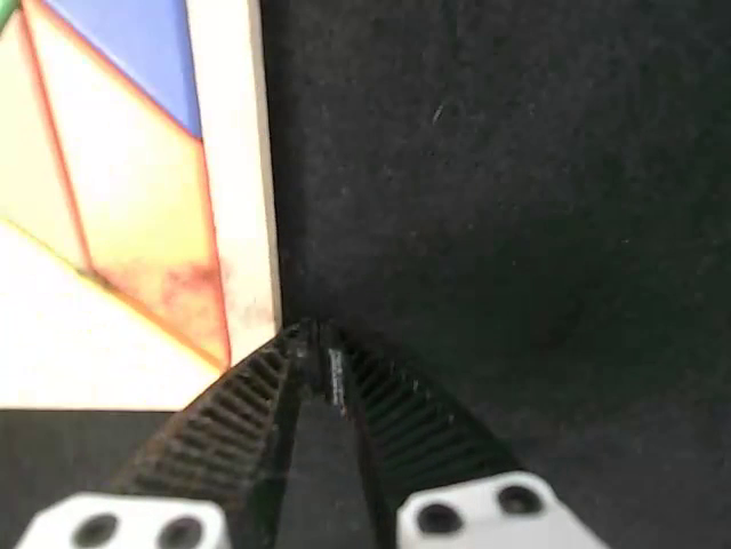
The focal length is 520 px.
How far is the point at (x=175, y=45) from where the picture was taken?
approx. 10.3 cm
For this image, determine the depth of the point at (x=513, y=408).
approx. 14.4 cm
I need the actual distance from the point at (x=200, y=270) to the point at (x=339, y=508), not the on-screen one.
approx. 9.0 cm
Determine whether the point at (x=531, y=527) is positioned farther from the camera than the point at (x=339, y=508).
no
How long would a straight line from the point at (x=175, y=45) to the point at (x=350, y=361) be?
approx. 7.5 cm
How far away does the point at (x=200, y=270) sit from the point where this was shot?
approx. 12.5 cm
